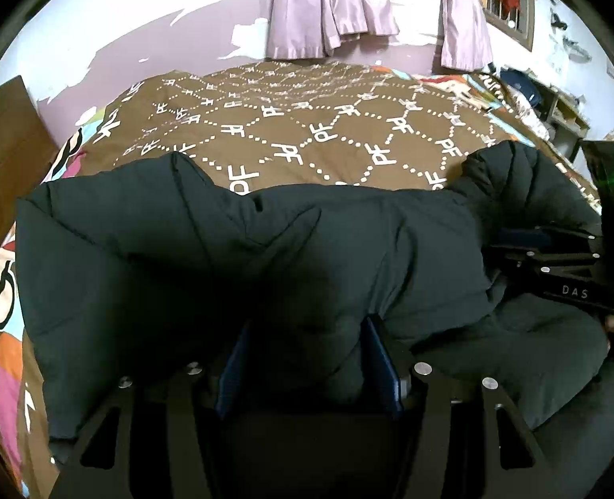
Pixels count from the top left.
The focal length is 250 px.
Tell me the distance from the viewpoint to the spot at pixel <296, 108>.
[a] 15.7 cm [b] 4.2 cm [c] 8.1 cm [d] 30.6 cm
d
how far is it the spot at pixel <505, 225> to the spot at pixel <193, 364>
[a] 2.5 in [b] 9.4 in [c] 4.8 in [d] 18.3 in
b
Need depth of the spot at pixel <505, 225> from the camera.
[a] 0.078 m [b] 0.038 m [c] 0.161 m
c
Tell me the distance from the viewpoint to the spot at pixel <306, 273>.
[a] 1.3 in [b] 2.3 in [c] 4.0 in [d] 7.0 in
c
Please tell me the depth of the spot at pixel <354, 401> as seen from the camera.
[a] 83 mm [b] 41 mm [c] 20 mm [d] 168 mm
a
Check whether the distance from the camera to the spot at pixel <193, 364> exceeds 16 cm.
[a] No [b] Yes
a
